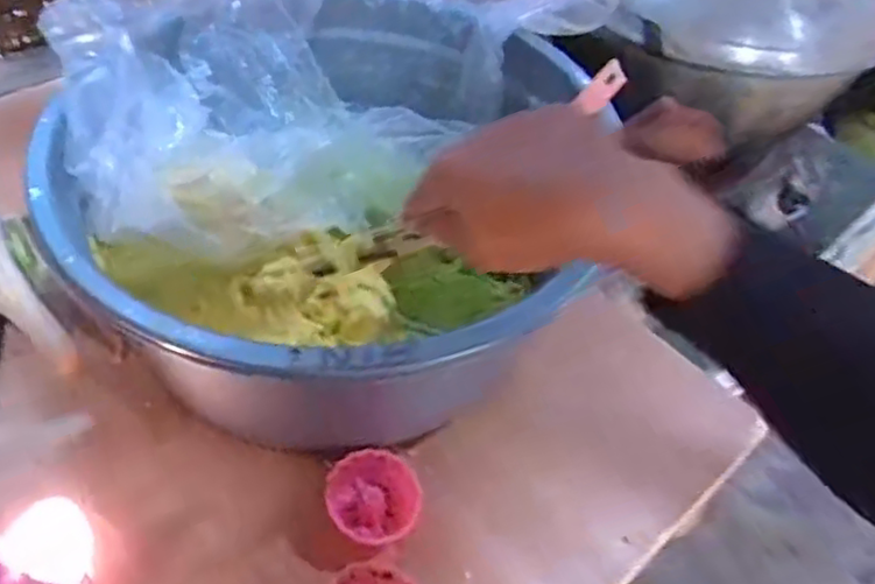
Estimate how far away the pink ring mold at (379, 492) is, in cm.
49.0
